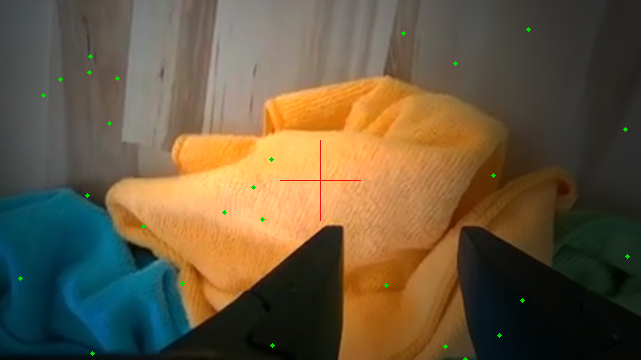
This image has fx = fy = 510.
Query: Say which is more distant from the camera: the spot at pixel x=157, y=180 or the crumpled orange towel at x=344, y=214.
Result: The spot at pixel x=157, y=180
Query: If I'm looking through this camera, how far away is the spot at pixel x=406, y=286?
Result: 23.9 cm
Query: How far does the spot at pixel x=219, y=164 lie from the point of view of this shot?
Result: 24.7 cm
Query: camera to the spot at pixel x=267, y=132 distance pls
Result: 25.5 cm
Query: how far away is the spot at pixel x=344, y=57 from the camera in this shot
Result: 24.7 cm
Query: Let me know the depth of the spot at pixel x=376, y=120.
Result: 21.9 cm
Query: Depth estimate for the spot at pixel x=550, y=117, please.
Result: 23.4 cm
